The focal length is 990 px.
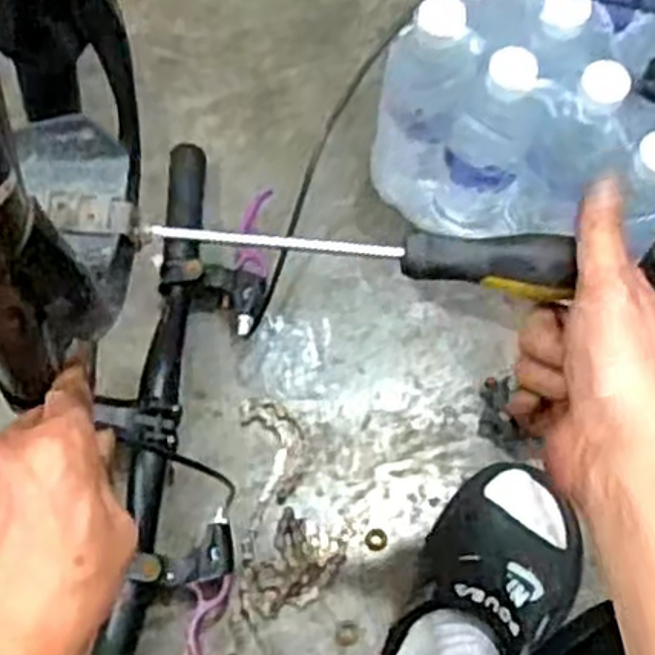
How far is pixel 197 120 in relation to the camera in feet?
3.070

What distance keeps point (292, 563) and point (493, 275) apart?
370mm

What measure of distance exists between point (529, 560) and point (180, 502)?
282 millimetres

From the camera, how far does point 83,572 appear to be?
1.278 ft

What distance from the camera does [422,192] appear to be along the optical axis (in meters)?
0.853

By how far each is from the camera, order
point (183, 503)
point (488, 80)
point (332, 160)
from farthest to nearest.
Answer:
point (332, 160) > point (183, 503) > point (488, 80)

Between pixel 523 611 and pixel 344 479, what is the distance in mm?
184

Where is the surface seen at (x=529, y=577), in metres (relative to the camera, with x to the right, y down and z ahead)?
(0.148, 0.184, 0.714)

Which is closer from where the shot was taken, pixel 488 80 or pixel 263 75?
pixel 488 80

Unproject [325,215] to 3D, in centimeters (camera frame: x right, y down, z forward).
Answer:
(-0.2, -9.8, 90.7)

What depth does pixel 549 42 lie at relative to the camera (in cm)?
73.2

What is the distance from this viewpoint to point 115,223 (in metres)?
0.462

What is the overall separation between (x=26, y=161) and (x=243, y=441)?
38.6 centimetres

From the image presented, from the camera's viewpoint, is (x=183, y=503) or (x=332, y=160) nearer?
(x=183, y=503)

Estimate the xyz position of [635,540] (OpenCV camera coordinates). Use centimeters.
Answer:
(11.9, 8.3, 38.2)

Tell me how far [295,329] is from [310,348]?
22 mm

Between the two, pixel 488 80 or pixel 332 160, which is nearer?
pixel 488 80

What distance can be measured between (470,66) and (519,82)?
37 millimetres

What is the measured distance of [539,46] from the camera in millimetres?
731

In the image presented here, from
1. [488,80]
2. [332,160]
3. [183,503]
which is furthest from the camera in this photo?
[332,160]

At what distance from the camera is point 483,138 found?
0.751 meters

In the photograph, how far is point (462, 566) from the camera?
705 mm

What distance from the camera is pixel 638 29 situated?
734mm
